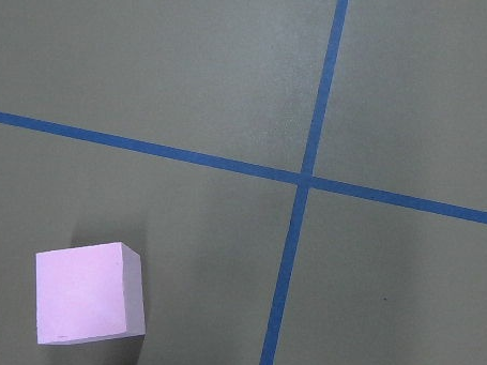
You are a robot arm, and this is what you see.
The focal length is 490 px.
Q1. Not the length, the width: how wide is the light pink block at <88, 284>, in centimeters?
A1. 7.5 cm

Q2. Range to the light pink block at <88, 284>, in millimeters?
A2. 337 mm

